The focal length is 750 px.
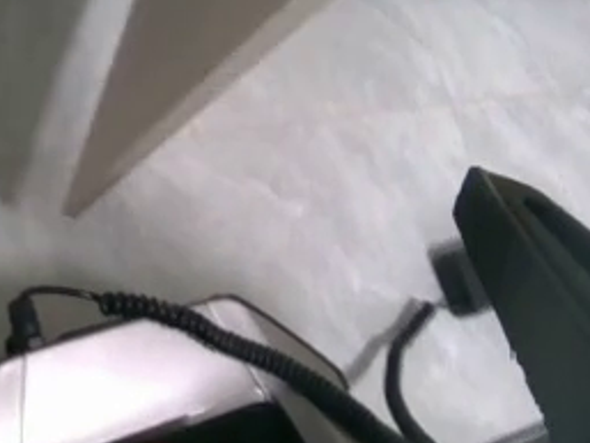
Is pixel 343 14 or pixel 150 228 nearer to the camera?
pixel 150 228

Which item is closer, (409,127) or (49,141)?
(49,141)

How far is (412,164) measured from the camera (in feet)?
3.849

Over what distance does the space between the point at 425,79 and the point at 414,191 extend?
7.67 inches

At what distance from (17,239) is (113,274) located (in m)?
0.121

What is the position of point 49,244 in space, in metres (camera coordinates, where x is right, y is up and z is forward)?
(-0.281, -0.027, 0.820)

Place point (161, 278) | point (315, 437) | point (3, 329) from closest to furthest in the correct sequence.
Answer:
point (315, 437)
point (3, 329)
point (161, 278)

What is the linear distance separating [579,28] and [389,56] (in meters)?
0.479

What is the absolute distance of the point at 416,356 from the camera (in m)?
1.084

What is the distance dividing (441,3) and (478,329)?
533 millimetres

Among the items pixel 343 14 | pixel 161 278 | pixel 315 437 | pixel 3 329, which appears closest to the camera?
pixel 315 437

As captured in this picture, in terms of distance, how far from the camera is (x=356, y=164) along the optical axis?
1.112 meters

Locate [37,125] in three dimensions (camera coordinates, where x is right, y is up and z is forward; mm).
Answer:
(-304, 115, 848)

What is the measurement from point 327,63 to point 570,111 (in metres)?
0.512

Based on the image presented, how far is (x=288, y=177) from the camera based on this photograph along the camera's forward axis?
103.7cm

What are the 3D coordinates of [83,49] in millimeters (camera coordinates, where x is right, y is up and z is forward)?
(-264, 216, 906)

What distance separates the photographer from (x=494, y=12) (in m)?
1.376

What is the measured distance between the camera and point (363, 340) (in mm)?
1039

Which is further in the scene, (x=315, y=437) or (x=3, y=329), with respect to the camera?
(x=3, y=329)

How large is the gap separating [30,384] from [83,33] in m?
0.530

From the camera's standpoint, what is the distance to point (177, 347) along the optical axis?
23.96 inches

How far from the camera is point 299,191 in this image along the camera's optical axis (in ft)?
3.415

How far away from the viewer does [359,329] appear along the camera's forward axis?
1039 mm
